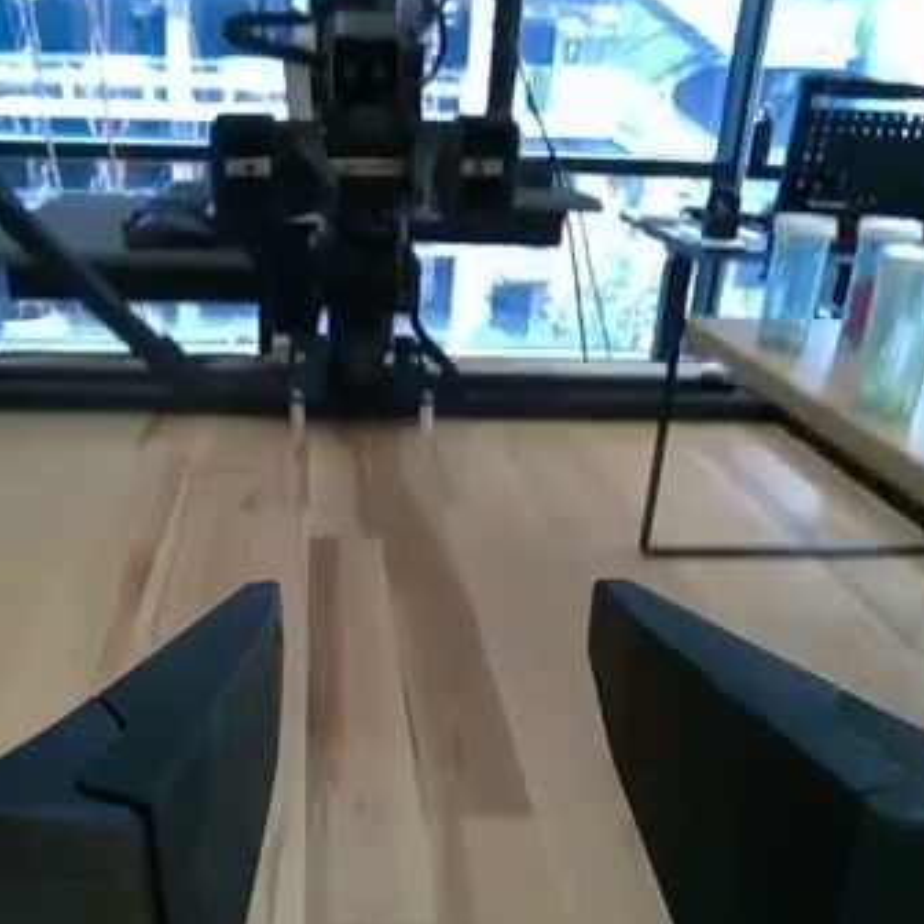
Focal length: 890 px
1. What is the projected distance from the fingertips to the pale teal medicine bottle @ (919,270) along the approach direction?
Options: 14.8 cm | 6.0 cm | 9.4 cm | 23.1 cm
23.1 cm
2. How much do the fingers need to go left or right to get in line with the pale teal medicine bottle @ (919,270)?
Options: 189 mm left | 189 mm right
189 mm right
